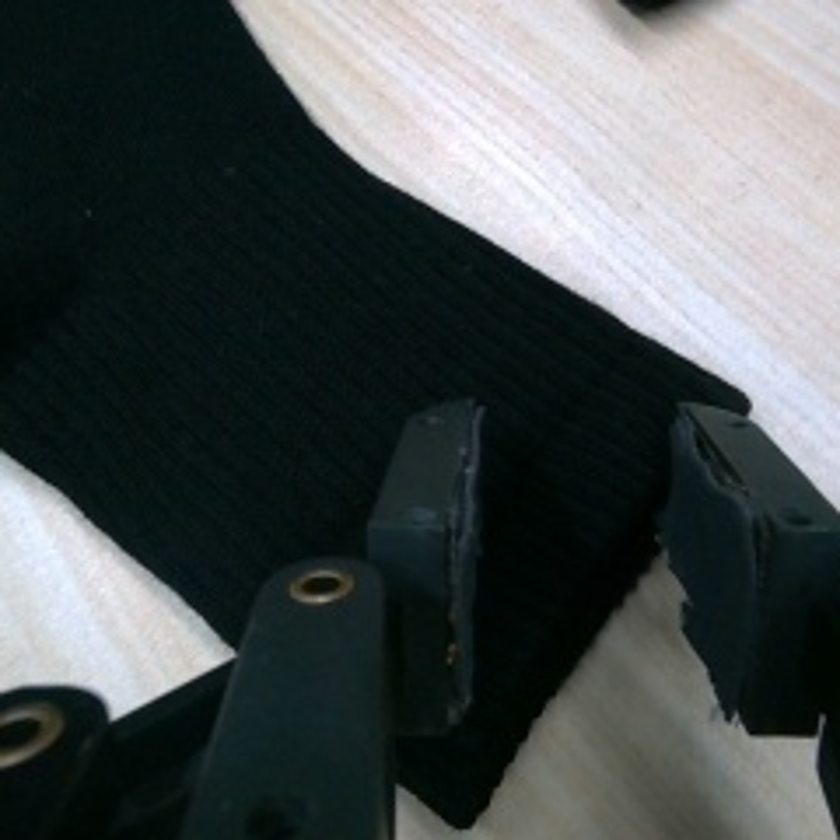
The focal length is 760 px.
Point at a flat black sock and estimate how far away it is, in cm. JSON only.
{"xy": [204, 316], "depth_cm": 11.3}
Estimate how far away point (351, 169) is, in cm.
12.9
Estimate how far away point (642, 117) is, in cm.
14.0
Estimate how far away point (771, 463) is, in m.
0.08
